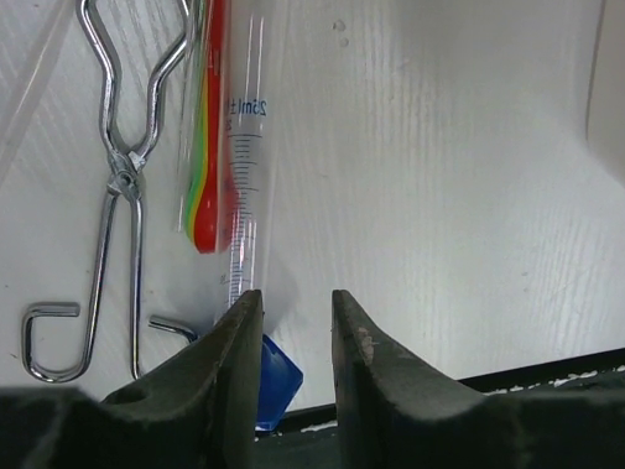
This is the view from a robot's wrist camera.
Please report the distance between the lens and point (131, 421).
Approx. 4.0 cm
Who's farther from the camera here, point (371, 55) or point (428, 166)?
Point (428, 166)
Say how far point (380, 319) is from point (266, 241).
Approx. 7.2 cm
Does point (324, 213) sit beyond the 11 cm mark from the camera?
Yes
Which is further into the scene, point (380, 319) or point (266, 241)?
Point (380, 319)
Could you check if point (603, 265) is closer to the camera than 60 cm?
Yes
